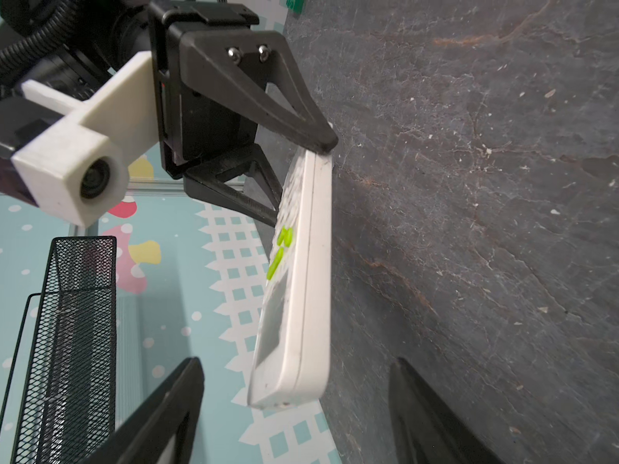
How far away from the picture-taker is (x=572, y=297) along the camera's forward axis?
0.714ft

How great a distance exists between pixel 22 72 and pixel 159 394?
204 mm

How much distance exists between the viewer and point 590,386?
0.213m

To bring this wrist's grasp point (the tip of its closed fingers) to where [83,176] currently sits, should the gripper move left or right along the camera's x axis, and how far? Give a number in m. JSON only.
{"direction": "left", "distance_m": 0.087}

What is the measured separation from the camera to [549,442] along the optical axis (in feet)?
0.772

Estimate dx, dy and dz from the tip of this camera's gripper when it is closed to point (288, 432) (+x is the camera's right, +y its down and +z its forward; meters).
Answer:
(-0.037, 0.313, 0.414)

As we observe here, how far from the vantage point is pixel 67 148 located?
0.096 m

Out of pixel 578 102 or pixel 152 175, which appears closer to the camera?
pixel 578 102

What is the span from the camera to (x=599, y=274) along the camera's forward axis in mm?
204

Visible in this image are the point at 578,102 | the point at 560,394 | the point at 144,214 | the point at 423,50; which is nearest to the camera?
the point at 578,102

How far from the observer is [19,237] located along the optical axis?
0.567m

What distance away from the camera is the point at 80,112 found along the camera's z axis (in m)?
0.105

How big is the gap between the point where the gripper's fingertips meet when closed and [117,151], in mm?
117

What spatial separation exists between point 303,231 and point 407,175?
0.885ft

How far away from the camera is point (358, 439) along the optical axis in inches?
17.19

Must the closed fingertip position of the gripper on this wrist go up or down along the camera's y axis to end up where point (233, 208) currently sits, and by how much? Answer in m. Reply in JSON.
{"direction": "up", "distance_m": 0.063}

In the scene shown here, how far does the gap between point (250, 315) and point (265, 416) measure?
0.199 meters

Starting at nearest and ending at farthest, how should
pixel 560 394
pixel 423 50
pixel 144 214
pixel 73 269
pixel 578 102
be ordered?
pixel 578 102 < pixel 560 394 < pixel 423 50 < pixel 73 269 < pixel 144 214

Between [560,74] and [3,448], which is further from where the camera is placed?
[3,448]

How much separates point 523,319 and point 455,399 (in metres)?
0.118

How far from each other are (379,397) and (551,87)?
0.387m

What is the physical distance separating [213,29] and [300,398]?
0.160m

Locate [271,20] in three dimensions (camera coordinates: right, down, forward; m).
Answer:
(-0.091, -0.461, 0.586)

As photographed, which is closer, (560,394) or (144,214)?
(560,394)

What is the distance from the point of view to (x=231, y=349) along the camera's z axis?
56.4cm

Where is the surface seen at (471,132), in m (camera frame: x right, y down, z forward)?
(0.161, -0.094, 0.267)

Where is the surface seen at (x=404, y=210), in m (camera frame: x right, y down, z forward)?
(0.119, -0.026, 0.338)
